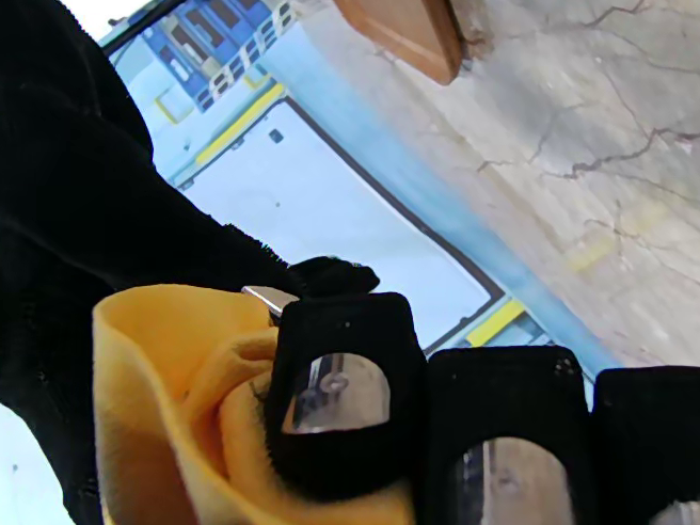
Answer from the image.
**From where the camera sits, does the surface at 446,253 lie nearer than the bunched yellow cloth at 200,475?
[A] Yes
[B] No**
B

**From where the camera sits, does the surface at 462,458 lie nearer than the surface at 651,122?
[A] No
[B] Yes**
B

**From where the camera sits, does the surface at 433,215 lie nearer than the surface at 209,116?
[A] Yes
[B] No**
A

